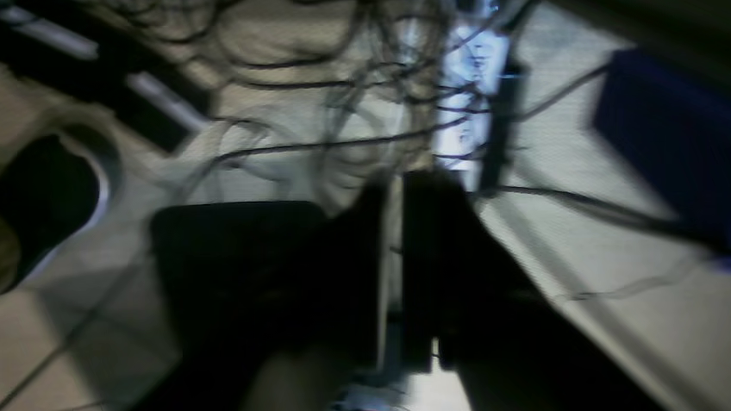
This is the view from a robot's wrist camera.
From the camera's point of view, how much farther is point column 640, row 297 than point column 332, row 24? A rough figure will do. -> 36cm.
Point column 201, row 49 or point column 598, row 325, farther from camera? -> Point column 598, row 325.
which is nearer, point column 134, row 254 or point column 607, row 244 -> Point column 134, row 254.
Distance of point column 659, row 293 from the lens? A rough figure will do. -> 103cm.
I'd like to know the distance between point column 201, row 49 and point column 640, row 297. A rough figure will do. -> 104cm.
